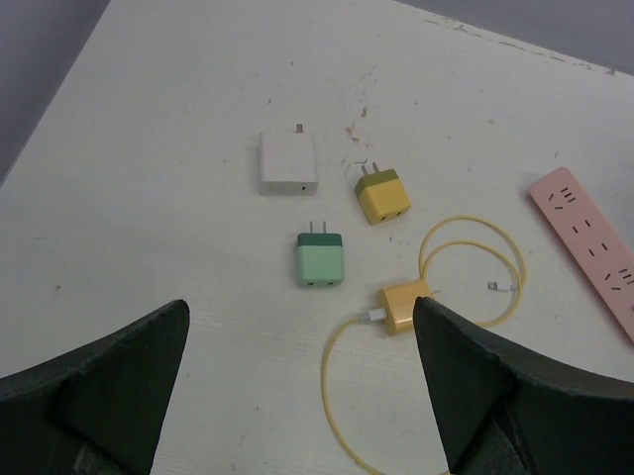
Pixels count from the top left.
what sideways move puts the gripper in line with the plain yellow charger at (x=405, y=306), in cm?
right 8.1 centimetres
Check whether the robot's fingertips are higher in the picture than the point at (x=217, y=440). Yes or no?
yes
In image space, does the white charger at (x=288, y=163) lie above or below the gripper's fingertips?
above
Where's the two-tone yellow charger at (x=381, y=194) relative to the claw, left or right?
right
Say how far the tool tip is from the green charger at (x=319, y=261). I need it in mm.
190 millimetres
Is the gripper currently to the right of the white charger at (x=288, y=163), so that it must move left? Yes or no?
yes
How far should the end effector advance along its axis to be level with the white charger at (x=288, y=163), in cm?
21.9 centimetres
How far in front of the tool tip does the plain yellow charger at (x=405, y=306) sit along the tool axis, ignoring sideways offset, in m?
0.102 metres
